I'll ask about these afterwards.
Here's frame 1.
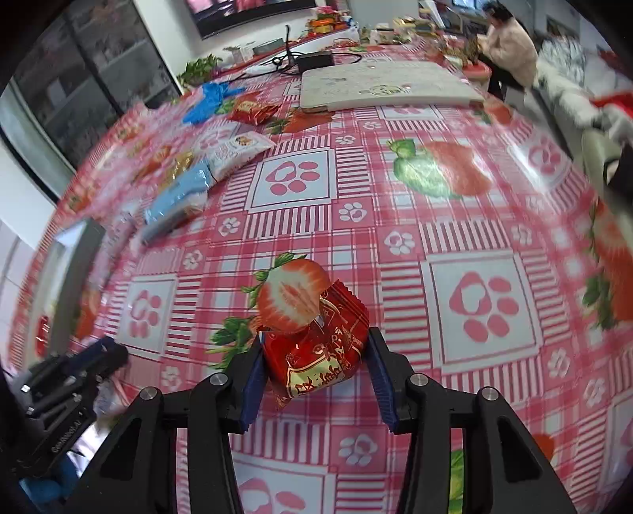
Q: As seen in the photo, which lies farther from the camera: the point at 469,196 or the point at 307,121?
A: the point at 307,121
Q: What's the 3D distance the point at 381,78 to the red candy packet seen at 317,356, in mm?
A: 357 mm
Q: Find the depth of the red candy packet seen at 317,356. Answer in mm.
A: 95 mm
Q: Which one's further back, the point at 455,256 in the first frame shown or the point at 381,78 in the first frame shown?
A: the point at 381,78 in the first frame shown
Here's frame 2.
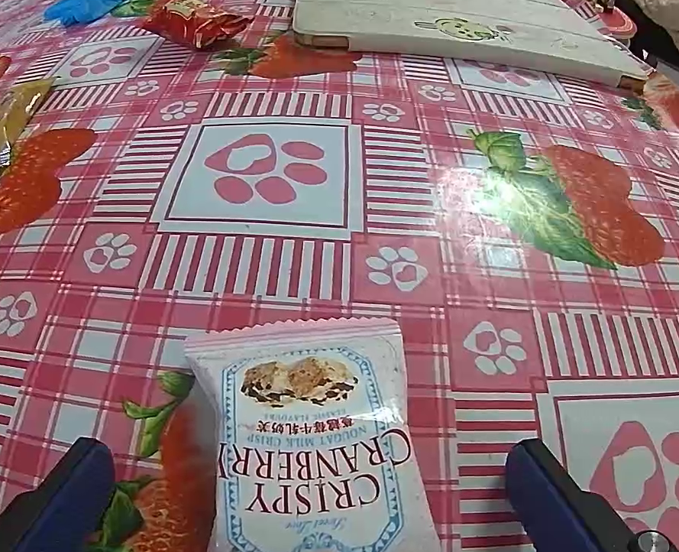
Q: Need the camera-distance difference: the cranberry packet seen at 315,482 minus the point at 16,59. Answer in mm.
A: -179 mm
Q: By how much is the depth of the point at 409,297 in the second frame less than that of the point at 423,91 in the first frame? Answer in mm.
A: 78 mm
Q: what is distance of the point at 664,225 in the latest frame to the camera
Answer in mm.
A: 172 mm
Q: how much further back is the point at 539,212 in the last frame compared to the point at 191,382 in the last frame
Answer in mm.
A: 49 mm
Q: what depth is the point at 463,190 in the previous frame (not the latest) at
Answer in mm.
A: 155 mm
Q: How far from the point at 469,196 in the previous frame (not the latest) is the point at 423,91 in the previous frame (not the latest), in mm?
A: 178 mm
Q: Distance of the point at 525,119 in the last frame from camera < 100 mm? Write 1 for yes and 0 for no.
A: 0
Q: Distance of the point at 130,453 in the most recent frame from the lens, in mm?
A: 106 mm
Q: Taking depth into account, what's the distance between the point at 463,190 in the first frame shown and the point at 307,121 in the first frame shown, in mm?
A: 185 mm
